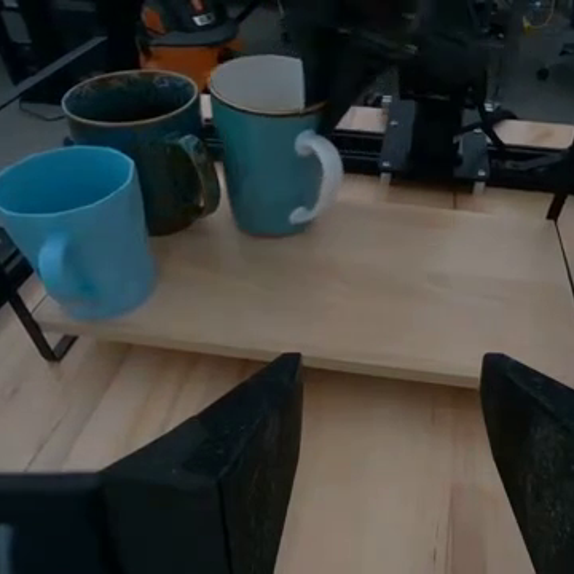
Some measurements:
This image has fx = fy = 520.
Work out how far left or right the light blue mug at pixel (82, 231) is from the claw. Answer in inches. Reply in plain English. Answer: The lateral move that lines the hand up with the light blue mug at pixel (82, 231) is 7.0 in to the left.
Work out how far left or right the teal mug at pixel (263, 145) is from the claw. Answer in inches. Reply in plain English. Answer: The lateral move that lines the hand up with the teal mug at pixel (263, 145) is 3.0 in to the left.
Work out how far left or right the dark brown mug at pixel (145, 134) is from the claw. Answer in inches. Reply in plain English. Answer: The lateral move that lines the hand up with the dark brown mug at pixel (145, 134) is 6.2 in to the left.
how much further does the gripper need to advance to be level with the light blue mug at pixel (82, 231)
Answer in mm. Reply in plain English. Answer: In the pointing direction, the distance still to close between the jaws and the light blue mug at pixel (82, 231) is 210 mm.
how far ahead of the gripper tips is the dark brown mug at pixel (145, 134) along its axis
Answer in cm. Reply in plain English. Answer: The forward distance from the fingertips along the tool axis to the dark brown mug at pixel (145, 134) is 27.8 cm.
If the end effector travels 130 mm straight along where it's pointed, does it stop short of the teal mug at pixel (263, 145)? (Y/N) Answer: Y.
